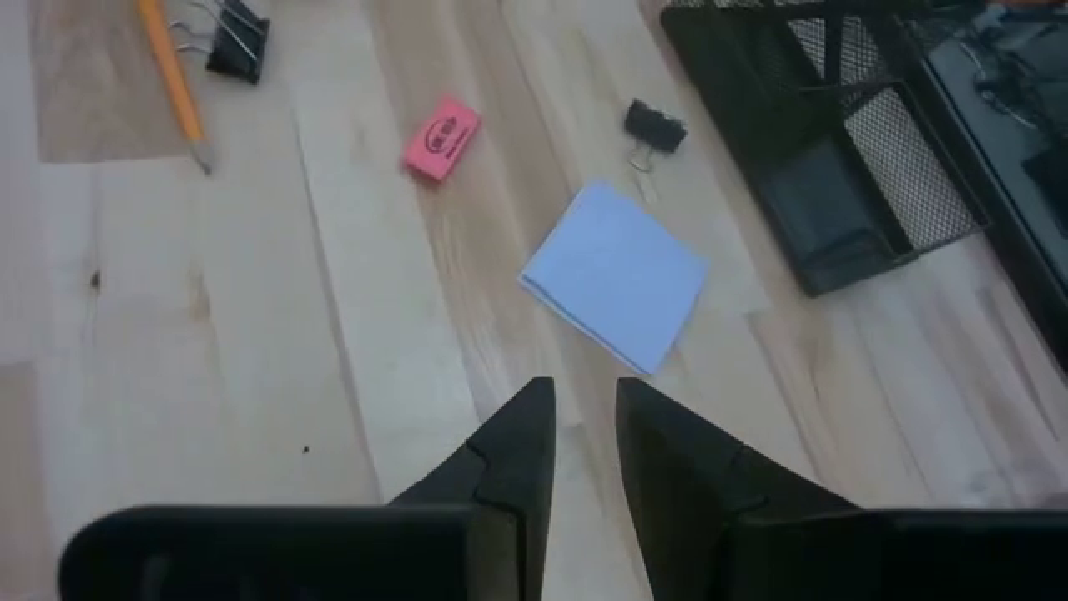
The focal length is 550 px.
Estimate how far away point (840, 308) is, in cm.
31.4
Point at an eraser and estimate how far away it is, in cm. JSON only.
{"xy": [439, 142], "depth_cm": 25.2}
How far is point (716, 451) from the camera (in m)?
0.073
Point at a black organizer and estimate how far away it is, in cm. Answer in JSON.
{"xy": [798, 65], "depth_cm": 33.4}
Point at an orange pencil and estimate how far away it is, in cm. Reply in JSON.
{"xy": [179, 97], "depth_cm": 21.8}
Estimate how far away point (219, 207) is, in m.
0.213
